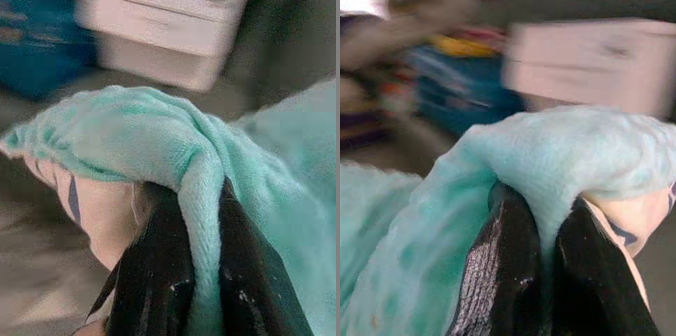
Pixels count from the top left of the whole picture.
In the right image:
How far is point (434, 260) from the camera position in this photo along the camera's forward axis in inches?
3.92

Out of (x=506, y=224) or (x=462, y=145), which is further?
(x=462, y=145)

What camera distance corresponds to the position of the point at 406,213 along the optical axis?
12.1 cm

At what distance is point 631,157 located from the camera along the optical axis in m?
0.089

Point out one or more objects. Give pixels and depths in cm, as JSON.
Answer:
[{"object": "fabric", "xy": [566, 161], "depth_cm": 6.9}]

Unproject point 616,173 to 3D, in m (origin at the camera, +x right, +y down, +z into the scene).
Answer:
(0.031, 0.001, 0.082)

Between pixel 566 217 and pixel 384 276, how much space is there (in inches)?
3.11

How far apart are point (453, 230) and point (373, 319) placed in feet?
0.137

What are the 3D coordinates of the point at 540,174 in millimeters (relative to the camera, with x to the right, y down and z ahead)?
(8, 2, 70)

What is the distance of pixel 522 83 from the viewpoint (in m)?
0.895

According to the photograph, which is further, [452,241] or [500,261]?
[452,241]

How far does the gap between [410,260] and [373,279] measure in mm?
23

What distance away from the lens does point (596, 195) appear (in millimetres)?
83

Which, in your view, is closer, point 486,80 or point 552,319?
point 552,319

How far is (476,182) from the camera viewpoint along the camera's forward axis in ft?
0.350

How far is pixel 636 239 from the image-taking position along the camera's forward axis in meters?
0.119

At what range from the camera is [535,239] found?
6.3 cm

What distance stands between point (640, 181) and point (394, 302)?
96 millimetres
